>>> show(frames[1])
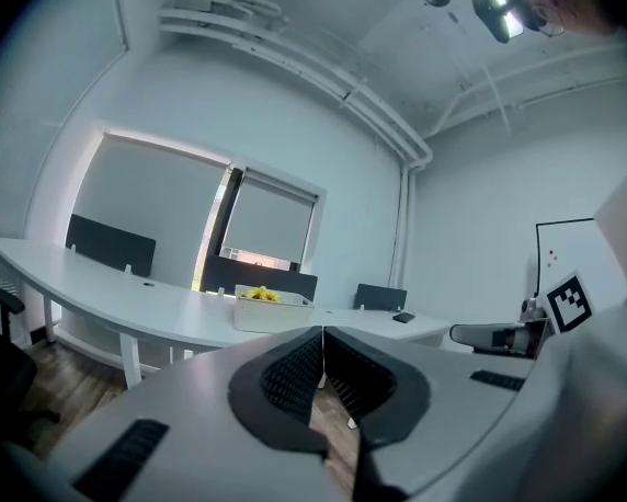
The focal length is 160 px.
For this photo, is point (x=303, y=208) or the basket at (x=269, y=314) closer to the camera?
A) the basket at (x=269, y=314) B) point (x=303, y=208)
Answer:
A
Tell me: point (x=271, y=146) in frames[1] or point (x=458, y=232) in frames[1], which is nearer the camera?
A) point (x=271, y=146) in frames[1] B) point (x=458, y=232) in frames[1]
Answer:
A
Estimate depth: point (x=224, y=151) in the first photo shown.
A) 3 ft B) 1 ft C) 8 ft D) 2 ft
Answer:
A
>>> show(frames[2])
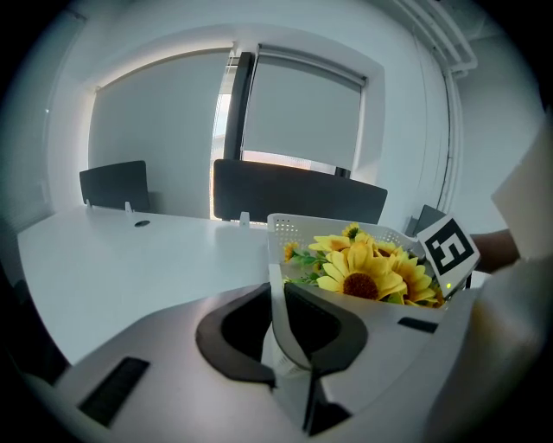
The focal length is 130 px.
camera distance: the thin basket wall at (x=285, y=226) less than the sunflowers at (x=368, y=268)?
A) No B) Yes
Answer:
A
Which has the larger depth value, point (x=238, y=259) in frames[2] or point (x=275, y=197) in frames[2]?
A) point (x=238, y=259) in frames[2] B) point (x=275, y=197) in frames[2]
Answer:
B
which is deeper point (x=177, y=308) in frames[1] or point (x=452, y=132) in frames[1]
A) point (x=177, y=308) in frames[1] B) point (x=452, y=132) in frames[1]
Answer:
B
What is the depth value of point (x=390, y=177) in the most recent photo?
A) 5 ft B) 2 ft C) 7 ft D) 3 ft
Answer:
B
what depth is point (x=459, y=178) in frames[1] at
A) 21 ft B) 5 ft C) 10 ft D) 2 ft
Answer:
B
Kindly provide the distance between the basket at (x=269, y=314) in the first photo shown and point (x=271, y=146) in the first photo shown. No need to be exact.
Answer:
4 ft
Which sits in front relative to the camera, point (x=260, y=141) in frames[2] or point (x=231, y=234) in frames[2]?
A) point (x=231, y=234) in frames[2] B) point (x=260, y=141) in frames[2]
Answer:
A
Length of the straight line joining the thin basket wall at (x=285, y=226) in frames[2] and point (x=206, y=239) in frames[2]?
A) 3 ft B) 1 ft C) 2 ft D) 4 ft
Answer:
B
